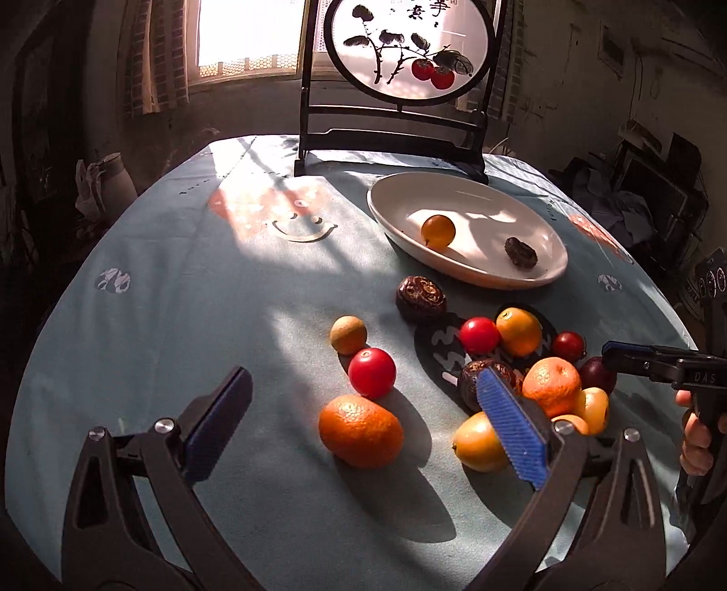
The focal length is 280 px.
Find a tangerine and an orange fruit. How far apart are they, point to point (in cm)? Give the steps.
Tangerine: at (360, 431), depth ≈ 11.6 cm
Orange fruit: at (437, 231), depth ≈ 26.7 cm
Difference in the image plane ≈ 14.3 cm
Depth difference = 26.7 - 11.6 = 15.1 cm
Straight-line distance = sqrt(difference in the image plane^2 + depth difference^2) = sqrt(14.3^2 + 15.1^2) = 20.8 cm
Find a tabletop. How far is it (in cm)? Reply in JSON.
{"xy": [218, 291], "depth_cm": 21.3}
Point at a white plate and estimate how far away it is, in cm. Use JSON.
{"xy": [468, 273], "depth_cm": 22.2}
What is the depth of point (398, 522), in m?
0.111
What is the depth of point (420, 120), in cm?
44.8
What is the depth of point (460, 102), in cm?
78.3
